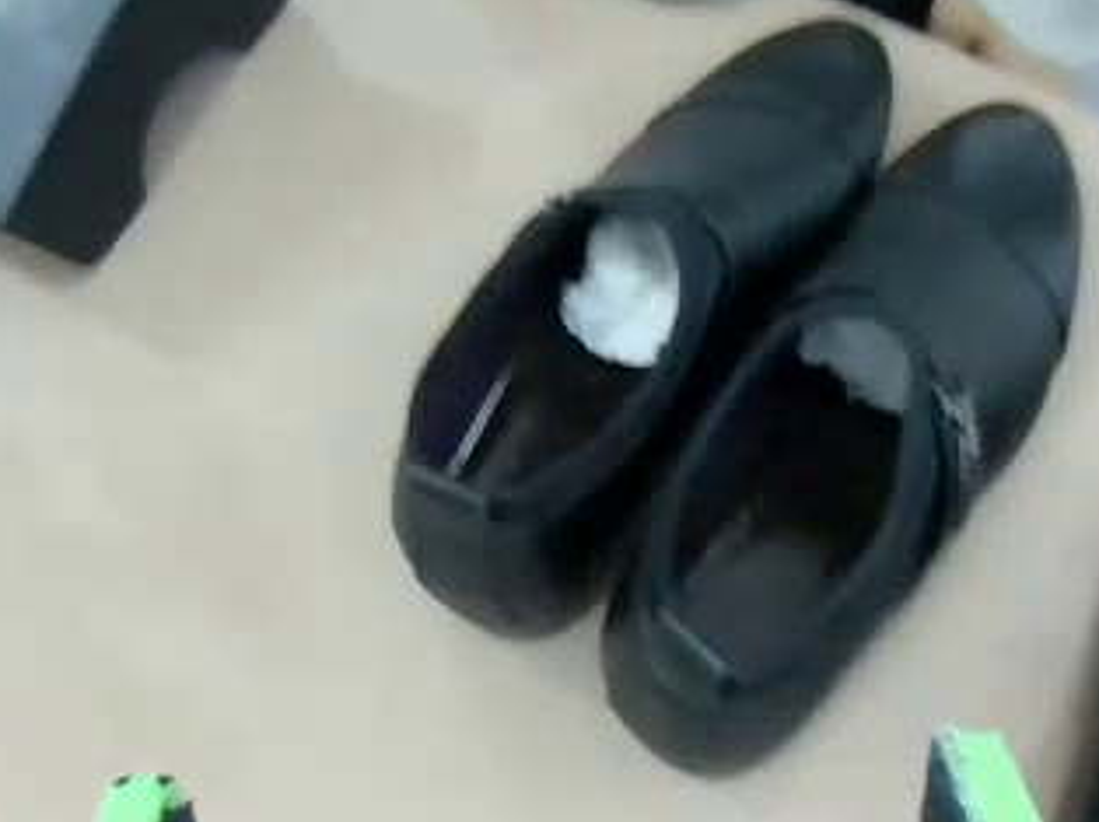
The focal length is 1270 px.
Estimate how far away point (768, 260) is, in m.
0.383
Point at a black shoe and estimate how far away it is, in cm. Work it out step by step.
Position in the image: (806, 501)
Edge pixels: (747, 358), (960, 517)
Size in the image = sqrt((960 - 747)^2 + (517 - 358)^2) = 266 px
Actual size: about 7.7 cm
Distance from the camera = focal length * actual size / size in the image = 1270 * 7.7 / 266 = 36.8 cm
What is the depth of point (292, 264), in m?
0.483
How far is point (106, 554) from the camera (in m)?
0.450
